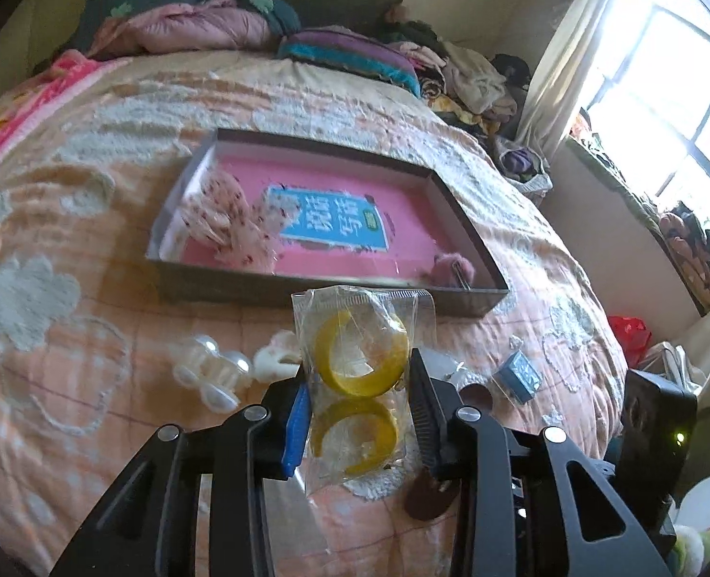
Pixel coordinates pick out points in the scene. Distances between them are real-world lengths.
| direct distance pixel (390,42)–pixel (398,101) | 93 cm |
| Euclidean distance pixel (425,249) to pixel (391,188) | 11 cm |
| pixel (398,101) to pixel (501,240) depth separation | 42 cm |
| pixel (390,42) farther than pixel (391,188) by | 87 cm |
| pixel (425,249) depth from viewpoint | 31 cm |
| pixel (136,398) depth | 13 cm |
| pixel (369,500) depth from viewpoint | 15 cm |
